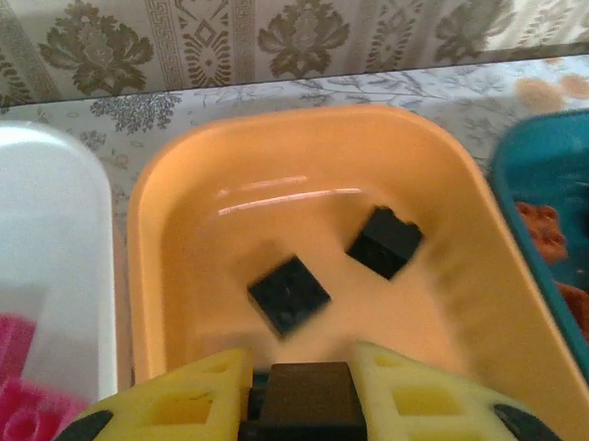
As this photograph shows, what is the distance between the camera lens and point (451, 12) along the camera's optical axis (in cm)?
29.3

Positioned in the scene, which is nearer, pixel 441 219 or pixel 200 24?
pixel 441 219

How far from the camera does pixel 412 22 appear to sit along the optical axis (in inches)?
11.53

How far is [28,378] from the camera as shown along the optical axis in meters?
0.18

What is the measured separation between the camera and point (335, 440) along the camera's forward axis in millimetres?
63

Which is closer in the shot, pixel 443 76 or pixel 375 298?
pixel 375 298

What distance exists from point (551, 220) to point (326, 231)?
13.2 centimetres

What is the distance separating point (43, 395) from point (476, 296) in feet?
0.66

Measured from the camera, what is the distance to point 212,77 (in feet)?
0.97

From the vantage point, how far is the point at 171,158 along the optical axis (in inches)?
6.96

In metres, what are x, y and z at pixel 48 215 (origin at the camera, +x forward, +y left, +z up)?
(0.218, 0.139, 0.003)

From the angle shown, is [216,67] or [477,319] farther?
[216,67]

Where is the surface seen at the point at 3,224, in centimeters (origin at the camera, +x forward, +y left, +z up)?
(21.4, 16.2, -0.2)

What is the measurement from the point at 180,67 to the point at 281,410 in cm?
26.9

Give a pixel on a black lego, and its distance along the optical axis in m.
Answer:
(306, 407), 0.068 m

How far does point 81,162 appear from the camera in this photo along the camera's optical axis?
173mm

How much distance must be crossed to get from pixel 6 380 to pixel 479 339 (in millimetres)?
225

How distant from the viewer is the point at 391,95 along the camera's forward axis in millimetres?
297
